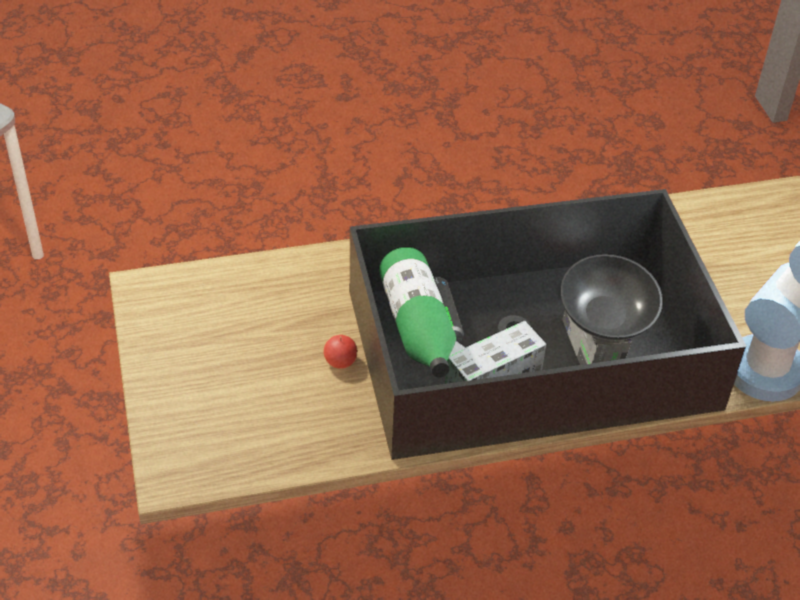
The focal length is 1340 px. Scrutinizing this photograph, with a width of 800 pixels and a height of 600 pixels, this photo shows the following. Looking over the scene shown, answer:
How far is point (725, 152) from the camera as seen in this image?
151.45 inches

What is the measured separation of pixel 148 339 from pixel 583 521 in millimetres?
1090

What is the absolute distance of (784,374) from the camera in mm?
2368

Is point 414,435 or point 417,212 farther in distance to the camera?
point 417,212

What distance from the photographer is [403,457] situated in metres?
2.258

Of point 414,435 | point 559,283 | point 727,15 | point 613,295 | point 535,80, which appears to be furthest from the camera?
point 727,15

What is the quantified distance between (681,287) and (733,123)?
163.0 centimetres

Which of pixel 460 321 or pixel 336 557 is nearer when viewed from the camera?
pixel 460 321

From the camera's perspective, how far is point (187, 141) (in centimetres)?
380.8

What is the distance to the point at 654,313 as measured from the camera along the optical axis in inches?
91.28

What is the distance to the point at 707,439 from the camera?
3.120 m

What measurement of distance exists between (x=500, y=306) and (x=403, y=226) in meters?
0.250

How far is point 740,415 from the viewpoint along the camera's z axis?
7.764 feet

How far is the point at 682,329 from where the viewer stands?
2.481 m

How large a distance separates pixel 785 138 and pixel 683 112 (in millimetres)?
303

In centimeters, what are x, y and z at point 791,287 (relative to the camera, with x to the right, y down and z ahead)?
(64.7, -2.1, 221.0)

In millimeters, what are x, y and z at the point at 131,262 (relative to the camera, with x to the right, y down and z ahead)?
(-695, -97, 3465)
